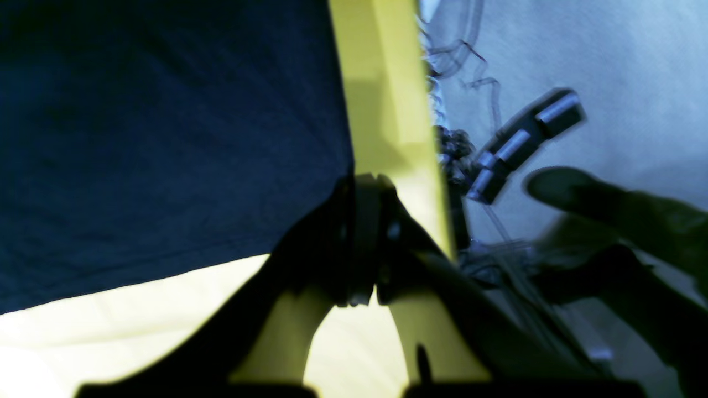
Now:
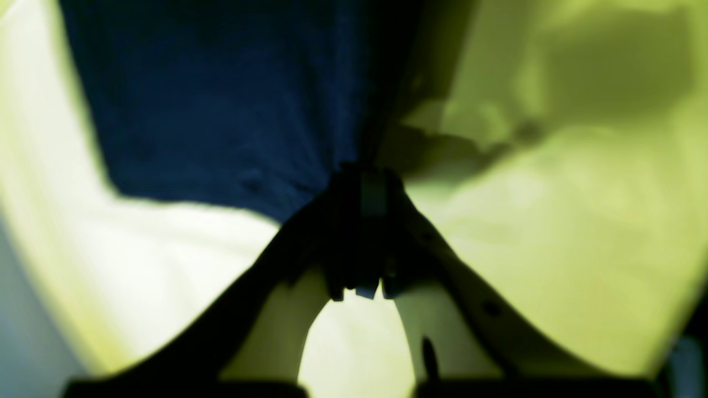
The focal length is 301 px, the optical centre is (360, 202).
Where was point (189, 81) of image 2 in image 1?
[41, 187]
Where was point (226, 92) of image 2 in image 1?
[79, 188]
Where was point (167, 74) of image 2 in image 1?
[16, 186]
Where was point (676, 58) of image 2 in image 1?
[362, 109]
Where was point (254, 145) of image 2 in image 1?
[115, 226]
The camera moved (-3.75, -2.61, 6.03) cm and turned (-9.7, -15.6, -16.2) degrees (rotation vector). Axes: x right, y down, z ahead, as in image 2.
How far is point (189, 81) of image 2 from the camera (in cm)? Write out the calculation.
Same point in image 1: (41, 187)
Lens distortion: small
Without the rotation = (41, 187) rotated by (9.7, 15.6, 16.2) degrees = (189, 79)
Parallax in y = 79 - 81 = -2 px, too small to triangulate
Depth by eye ≈ 17.2 cm
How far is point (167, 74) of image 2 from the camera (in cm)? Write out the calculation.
Same point in image 1: (16, 186)
Lens distortion: too large to triangulate
Depth by eye ≈ 17.6 cm
